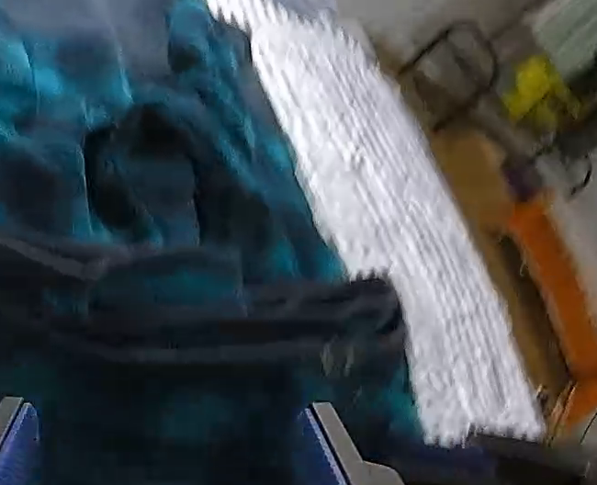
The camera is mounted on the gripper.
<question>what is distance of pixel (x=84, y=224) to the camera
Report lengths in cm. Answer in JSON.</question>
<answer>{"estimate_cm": 23.2}</answer>
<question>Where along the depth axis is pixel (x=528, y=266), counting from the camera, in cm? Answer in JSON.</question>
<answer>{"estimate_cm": 196.7}</answer>
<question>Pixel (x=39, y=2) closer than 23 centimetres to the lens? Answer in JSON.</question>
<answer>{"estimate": false}</answer>
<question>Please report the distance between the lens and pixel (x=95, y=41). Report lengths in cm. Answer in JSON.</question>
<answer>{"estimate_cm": 31.7}</answer>
